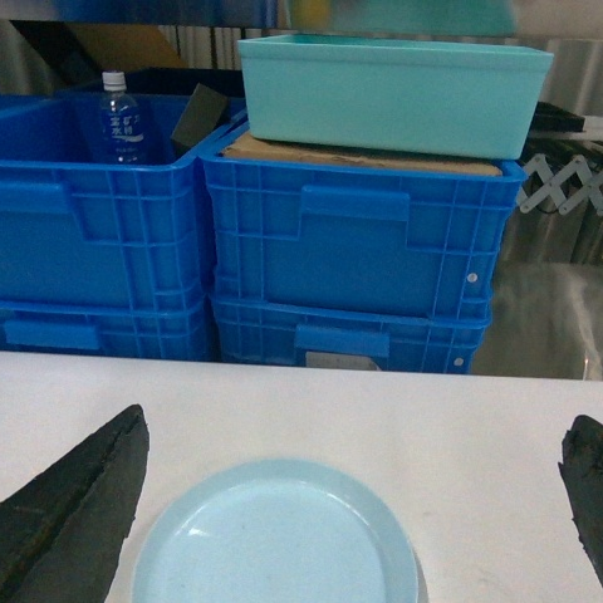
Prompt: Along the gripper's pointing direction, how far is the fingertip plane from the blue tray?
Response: About 6.0 inches.

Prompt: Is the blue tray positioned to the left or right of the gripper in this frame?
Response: Left.

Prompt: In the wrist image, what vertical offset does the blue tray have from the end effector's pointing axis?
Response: Down by 9.8 inches.

